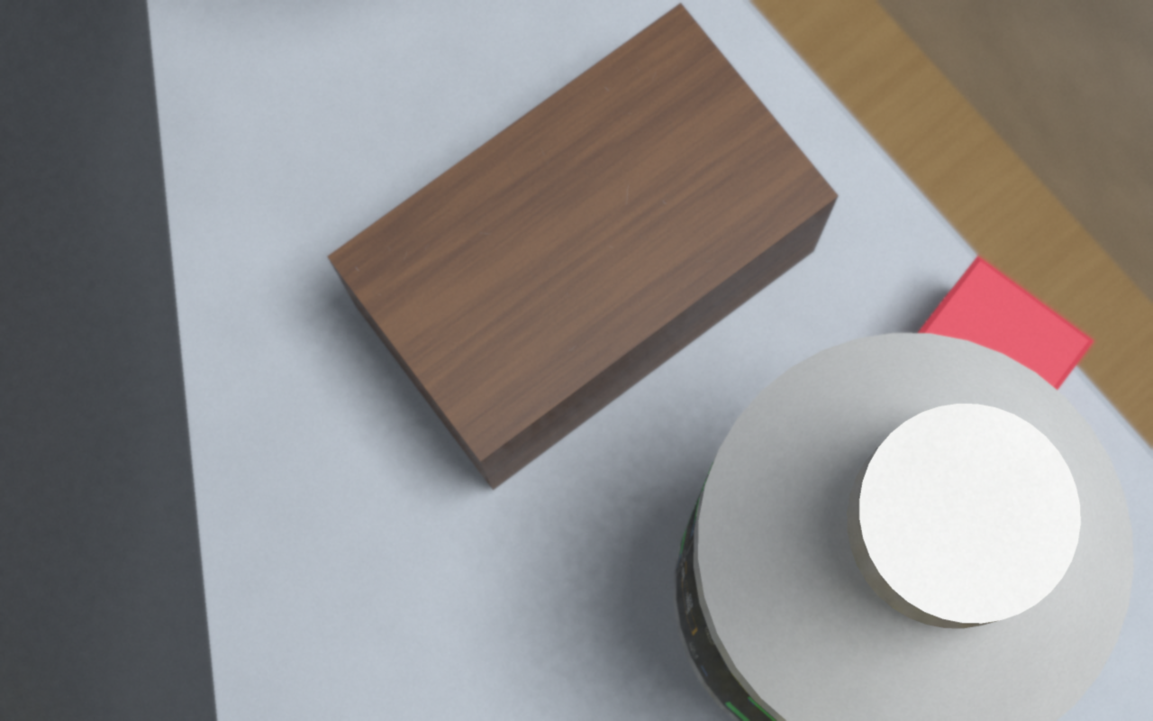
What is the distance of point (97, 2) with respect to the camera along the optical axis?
0.363 metres

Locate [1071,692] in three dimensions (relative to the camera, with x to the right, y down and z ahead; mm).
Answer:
(77, 52, 281)

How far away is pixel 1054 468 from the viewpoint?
0.247 m

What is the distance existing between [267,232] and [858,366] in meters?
0.165

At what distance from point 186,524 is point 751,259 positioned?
0.426ft

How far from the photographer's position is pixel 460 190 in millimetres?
360

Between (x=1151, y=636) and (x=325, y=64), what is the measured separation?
22.0 centimetres

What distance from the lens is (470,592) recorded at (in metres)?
0.387

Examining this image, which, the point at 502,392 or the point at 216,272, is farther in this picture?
the point at 216,272

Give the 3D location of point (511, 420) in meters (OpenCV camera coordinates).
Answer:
(-0.013, 0.012, 0.351)

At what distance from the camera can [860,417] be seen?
274mm

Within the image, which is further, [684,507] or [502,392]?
[684,507]

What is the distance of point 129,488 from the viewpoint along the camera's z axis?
1.092ft

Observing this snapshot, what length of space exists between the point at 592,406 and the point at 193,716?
103 millimetres

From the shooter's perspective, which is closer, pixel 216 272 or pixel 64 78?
pixel 64 78

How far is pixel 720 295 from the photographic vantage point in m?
0.368

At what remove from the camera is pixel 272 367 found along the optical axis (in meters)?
0.397
